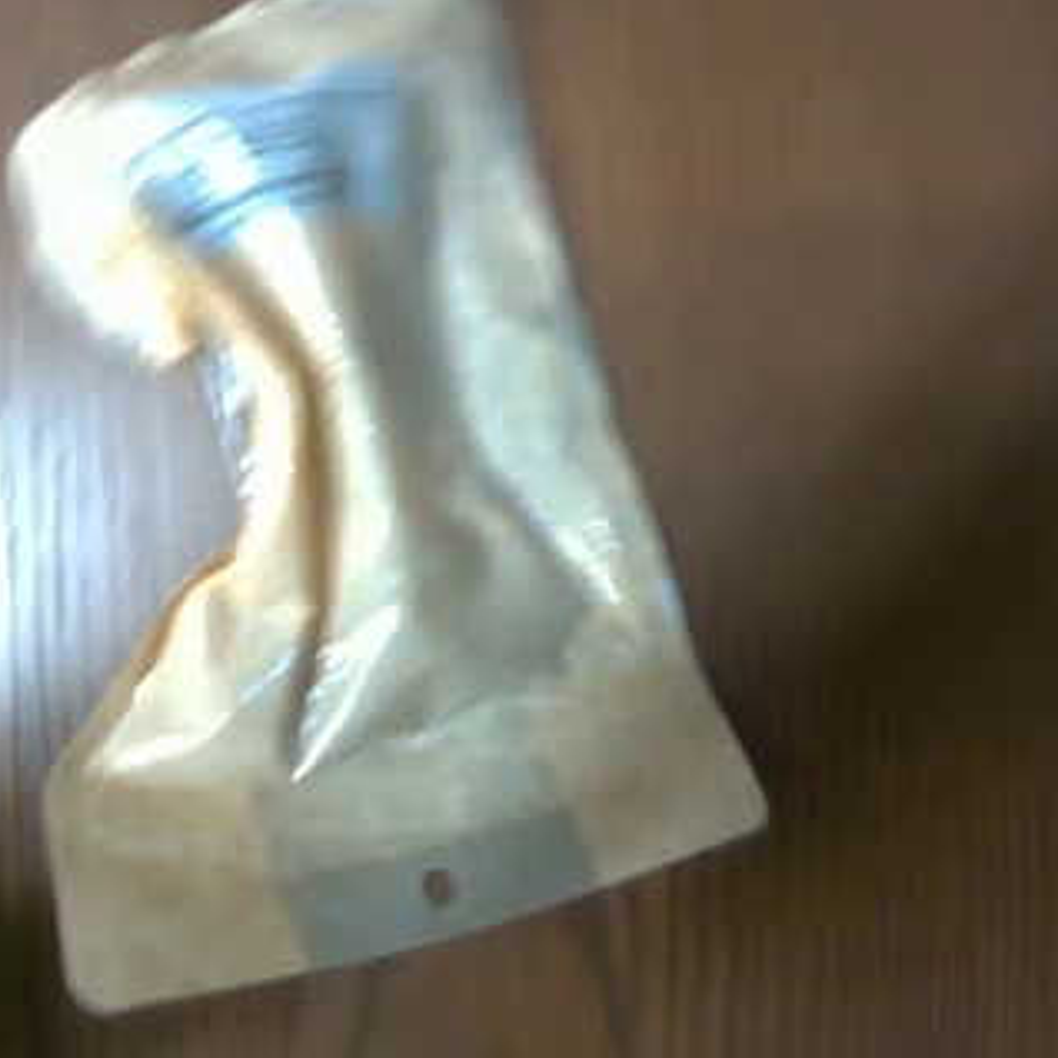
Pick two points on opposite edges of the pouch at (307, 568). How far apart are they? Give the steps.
True size ≈ 19.8 cm
Opposite edges: (134, 55), (433, 941)
Size in the image = √((433 - 134)² + (941 - 55)²) = 935 px
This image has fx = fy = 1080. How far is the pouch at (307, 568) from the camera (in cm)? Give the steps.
Distance = focal length · true size / size in the image = 1080 · 19.8 / 935 = 22.9 cm
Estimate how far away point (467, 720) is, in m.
0.249
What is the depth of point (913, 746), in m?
0.270
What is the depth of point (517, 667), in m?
0.252
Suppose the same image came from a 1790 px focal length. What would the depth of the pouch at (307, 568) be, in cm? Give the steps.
Distance = focal length · true size / size in the image = 1790 · 19.8 / 935 = 37.9 cm
